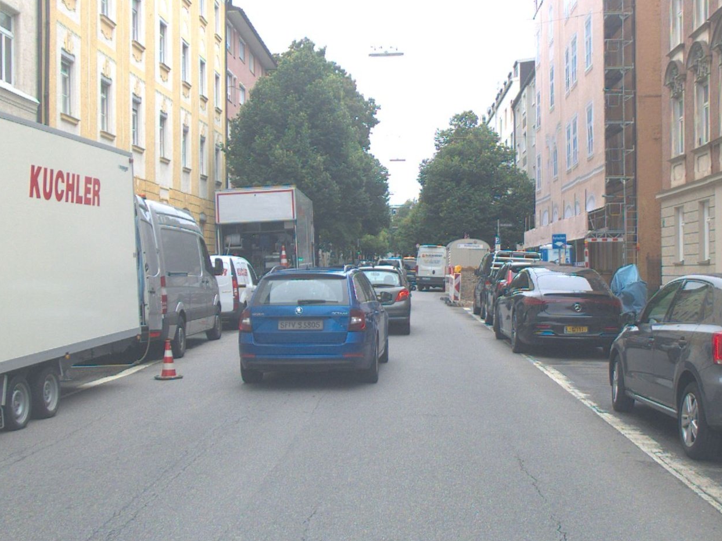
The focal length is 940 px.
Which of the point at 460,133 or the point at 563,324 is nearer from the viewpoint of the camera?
the point at 563,324

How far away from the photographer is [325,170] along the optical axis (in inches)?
1899

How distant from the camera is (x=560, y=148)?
46.6 meters

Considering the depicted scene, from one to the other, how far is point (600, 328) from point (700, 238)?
1458cm

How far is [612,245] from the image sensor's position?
140 feet

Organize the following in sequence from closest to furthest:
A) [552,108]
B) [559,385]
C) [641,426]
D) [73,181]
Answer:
[641,426] → [73,181] → [559,385] → [552,108]

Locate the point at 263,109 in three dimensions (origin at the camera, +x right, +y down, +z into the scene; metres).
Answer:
(-4.97, -7.84, 47.71)

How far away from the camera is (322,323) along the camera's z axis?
11.0 meters

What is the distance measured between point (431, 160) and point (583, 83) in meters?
25.6

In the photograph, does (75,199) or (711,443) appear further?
(75,199)

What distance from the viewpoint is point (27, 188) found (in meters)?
9.08

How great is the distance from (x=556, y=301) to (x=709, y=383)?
8.68 metres

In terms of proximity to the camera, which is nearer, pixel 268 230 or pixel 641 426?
pixel 641 426

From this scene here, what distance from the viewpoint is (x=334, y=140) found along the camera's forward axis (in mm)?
47804

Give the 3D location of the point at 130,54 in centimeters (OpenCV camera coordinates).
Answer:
(-861, -768, 3498)

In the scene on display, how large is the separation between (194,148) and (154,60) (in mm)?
7559

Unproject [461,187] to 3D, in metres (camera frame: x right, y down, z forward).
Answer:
(6.61, -5.19, 61.45)

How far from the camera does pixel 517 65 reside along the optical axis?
79236 millimetres

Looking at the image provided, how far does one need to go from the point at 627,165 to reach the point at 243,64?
93.0ft

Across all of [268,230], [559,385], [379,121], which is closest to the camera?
[559,385]

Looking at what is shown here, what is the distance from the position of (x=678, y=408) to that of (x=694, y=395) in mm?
311

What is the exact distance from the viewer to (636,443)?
8.09 metres

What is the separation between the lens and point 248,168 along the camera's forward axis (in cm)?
4692
